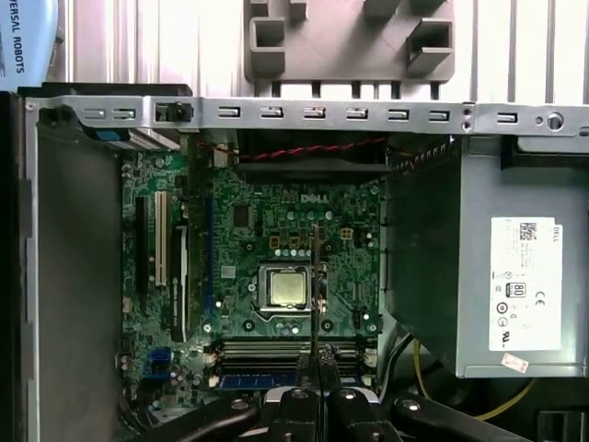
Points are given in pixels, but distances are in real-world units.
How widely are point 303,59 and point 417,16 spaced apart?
12.0 centimetres

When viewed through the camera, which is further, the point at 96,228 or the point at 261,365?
the point at 261,365

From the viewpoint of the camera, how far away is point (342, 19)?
1.150 feet

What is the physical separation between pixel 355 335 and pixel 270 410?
25.1 cm

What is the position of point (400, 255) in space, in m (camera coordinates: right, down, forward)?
(0.092, 0.025, 0.314)

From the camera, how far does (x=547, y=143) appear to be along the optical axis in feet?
0.641

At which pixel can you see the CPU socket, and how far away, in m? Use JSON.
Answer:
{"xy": [284, 286], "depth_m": 0.343}

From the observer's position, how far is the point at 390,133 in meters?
0.198

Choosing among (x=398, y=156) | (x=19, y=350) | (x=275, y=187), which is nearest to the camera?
(x=19, y=350)

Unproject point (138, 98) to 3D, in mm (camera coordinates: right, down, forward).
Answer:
(-79, -65, 185)

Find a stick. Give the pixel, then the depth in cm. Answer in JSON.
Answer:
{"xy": [261, 379], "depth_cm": 33.7}

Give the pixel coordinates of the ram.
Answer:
[315,284]

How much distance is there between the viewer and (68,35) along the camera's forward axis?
347 mm

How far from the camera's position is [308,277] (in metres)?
0.343

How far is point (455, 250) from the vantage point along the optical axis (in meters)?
0.214

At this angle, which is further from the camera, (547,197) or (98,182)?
(98,182)

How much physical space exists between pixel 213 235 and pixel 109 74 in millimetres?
186

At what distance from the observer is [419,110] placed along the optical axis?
0.625ft

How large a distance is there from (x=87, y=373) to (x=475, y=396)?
14.22 inches

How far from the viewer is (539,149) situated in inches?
7.71
